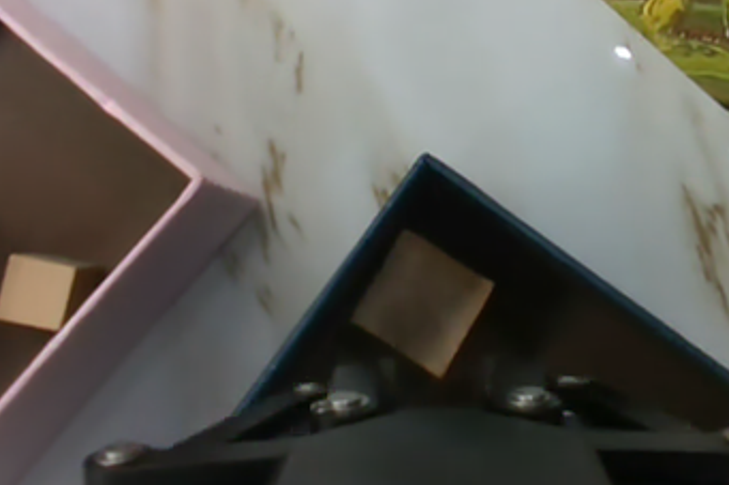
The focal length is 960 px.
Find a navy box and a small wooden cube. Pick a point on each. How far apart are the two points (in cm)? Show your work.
Navy box: pixel (537, 302), depth: about 29.9 cm
Small wooden cube: pixel (422, 306), depth: about 28.9 cm
Offset in the image plane: about 3.5 cm
Depth offset = 29.9 - 28.9 = 1.0 cm
Straight-line distance = sqrt(offset in the image plane^2 + depth offset^2) = sqrt(3.5^2 + 1.0^2) = 3.6 cm
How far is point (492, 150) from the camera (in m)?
0.310
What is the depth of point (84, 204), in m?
0.305
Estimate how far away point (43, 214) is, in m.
0.304
